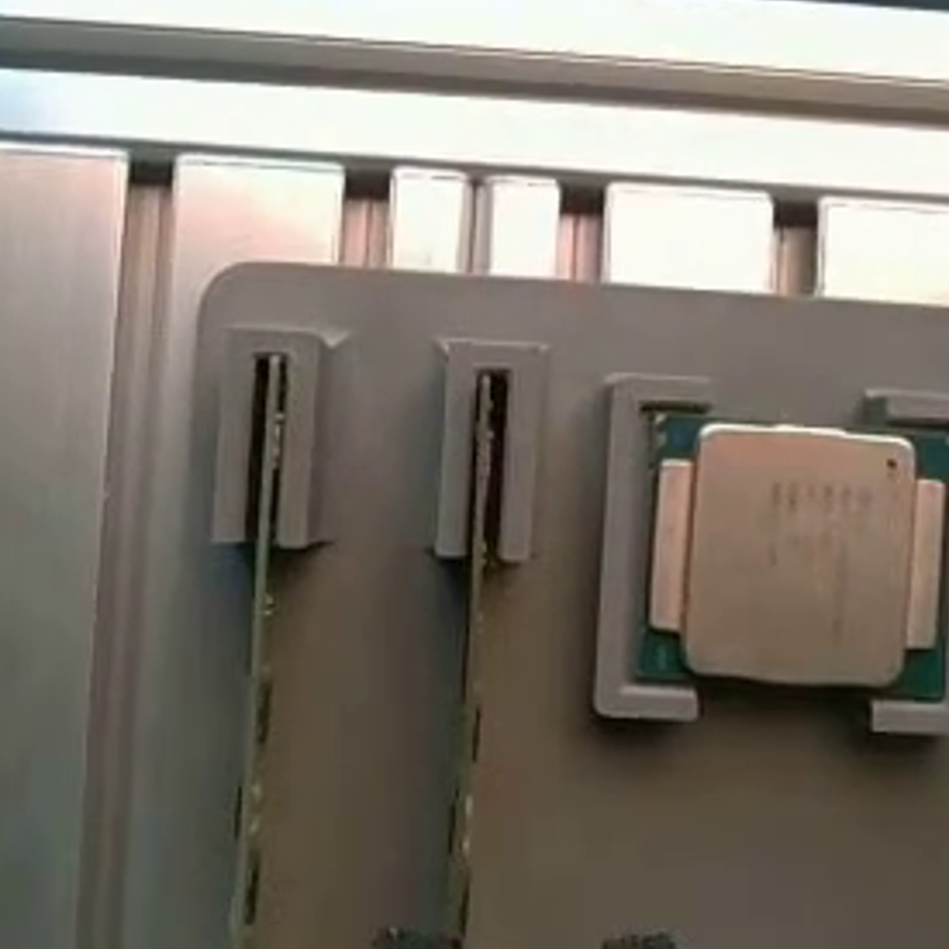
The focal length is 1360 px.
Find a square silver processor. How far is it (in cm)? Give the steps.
Position in the image: (805, 512)
Edges: (789, 685), (810, 430)
Apparent span = √((810 - 789)² + (685 - 430)²) = 256 px
True span ≈ 4.3 cm
Depth = focal length · true span / apparent span = 1360 · 4.3 / 256 = 22.8 cm
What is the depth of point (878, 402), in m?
0.238
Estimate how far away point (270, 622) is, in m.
0.241
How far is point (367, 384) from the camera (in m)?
0.243
